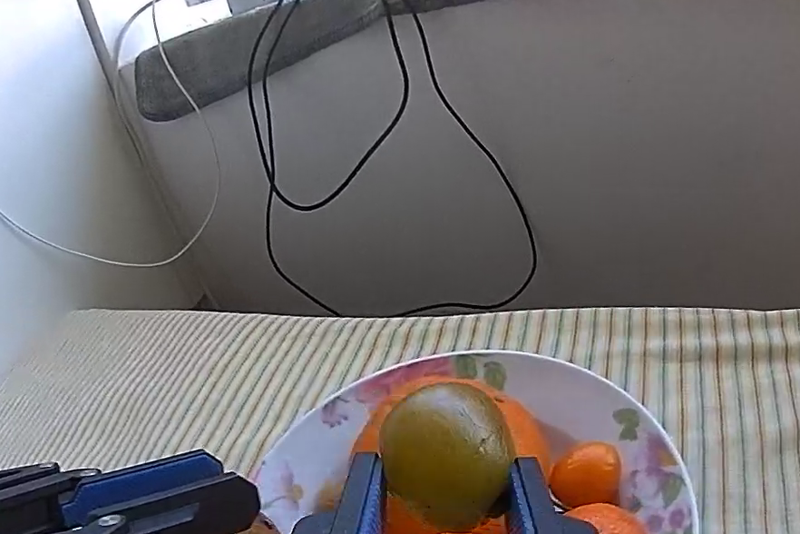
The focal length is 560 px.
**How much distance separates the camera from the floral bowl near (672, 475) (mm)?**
around 183 millimetres

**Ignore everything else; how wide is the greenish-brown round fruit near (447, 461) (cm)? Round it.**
around 3 centimetres

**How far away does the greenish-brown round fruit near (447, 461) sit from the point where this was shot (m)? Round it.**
around 0.11 metres

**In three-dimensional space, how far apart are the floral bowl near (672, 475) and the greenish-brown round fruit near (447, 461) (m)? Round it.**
around 0.11 metres

